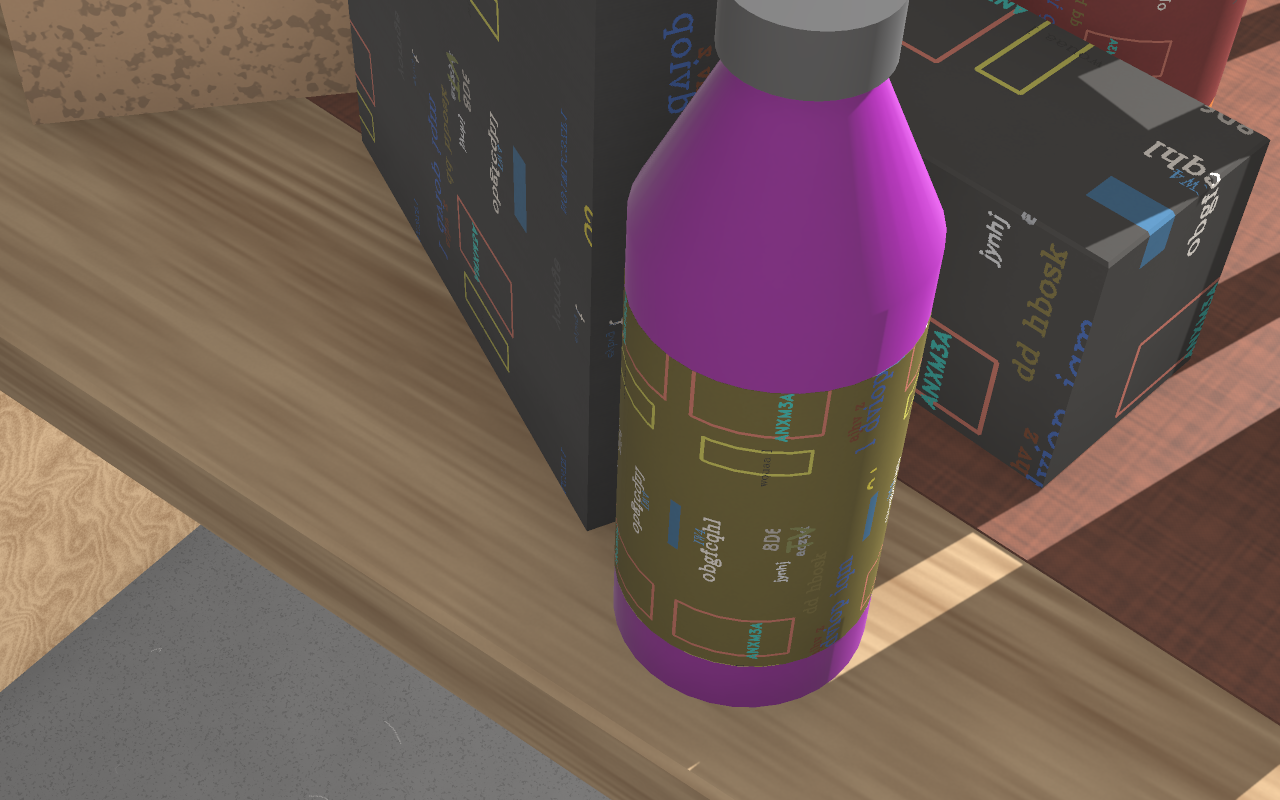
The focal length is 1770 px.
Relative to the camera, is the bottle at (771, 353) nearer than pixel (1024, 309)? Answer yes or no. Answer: Yes
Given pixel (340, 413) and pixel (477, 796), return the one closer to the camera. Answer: Pixel (340, 413)
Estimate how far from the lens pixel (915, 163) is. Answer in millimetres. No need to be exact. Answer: Around 298 millimetres
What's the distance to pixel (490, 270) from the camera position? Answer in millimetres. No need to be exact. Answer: Around 414 millimetres
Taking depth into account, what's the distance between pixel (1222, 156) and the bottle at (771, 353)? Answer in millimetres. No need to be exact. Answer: Around 150 millimetres
